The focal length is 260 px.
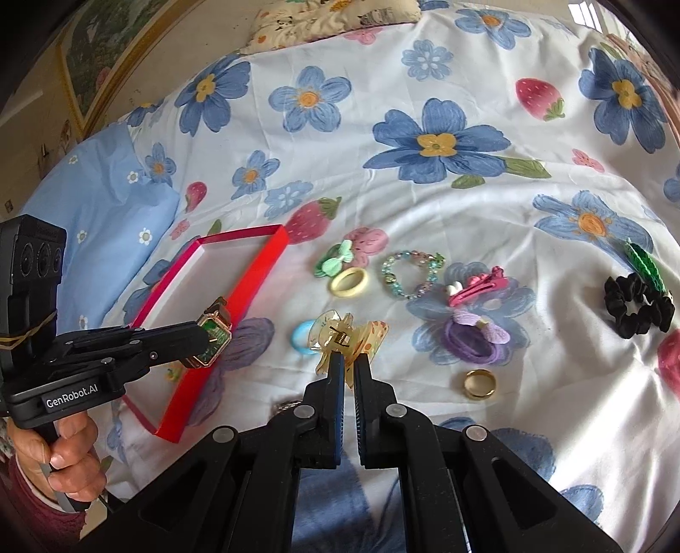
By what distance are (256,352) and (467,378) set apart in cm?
18.2

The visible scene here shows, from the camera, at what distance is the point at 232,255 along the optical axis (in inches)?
14.63

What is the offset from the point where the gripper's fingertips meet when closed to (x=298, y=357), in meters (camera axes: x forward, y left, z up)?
(0.086, 0.041, -0.019)

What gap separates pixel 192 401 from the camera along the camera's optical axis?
7.99 inches

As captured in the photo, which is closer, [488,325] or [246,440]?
[246,440]

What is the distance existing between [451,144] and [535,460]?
498mm

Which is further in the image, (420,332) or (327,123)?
(327,123)

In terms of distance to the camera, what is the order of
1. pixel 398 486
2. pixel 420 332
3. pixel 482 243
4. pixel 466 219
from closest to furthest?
pixel 398 486, pixel 420 332, pixel 482 243, pixel 466 219

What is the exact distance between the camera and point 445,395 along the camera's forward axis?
153 millimetres

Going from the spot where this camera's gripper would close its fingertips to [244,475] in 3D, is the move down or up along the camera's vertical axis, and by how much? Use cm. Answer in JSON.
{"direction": "down", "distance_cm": 1.9}

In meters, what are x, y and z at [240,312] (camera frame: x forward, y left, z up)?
(0.267, 0.114, -0.023)

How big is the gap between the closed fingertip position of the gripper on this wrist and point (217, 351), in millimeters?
93

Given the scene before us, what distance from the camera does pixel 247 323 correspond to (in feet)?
0.868

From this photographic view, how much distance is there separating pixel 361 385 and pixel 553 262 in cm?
21.8

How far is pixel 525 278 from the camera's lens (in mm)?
193

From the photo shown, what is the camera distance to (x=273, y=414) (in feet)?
0.603

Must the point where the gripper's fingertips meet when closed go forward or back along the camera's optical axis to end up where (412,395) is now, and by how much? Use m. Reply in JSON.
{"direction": "forward", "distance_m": 0.030}

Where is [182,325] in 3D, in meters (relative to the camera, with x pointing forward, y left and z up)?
(0.149, 0.108, -0.023)

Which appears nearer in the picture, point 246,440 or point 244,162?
point 246,440

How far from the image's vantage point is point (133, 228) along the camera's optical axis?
0.562 meters

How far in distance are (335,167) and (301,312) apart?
36.2 centimetres

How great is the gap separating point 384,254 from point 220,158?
571 mm

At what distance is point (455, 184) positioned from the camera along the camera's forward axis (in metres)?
0.332

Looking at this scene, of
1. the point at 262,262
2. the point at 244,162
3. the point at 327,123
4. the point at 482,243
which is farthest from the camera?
the point at 244,162

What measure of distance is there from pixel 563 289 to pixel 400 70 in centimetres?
51.9

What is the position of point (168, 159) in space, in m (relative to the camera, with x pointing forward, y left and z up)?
(0.609, 0.556, 0.415)

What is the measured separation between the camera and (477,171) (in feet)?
1.139
